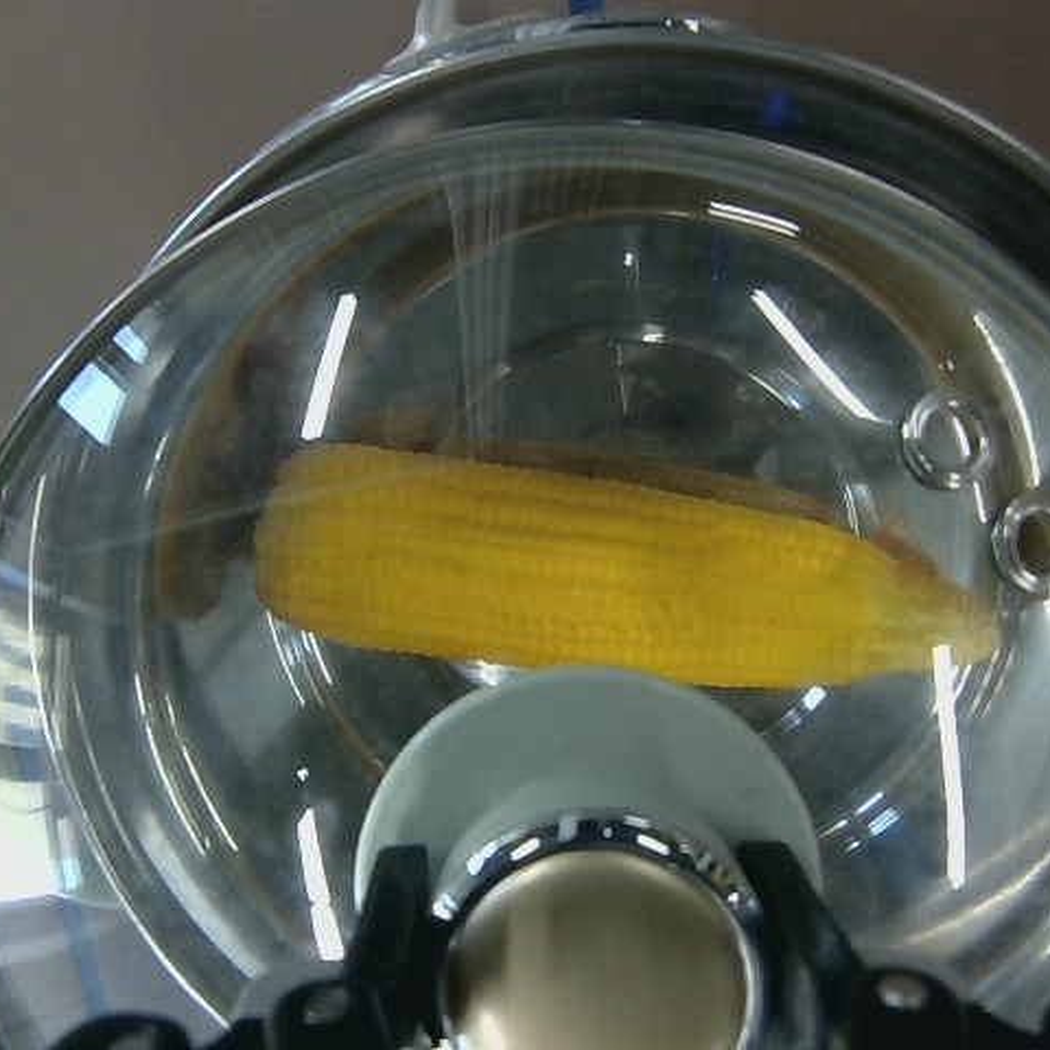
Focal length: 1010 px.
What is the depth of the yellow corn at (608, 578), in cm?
22.9
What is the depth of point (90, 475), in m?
0.200
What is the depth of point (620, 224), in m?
0.207
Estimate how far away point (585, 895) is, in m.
0.129
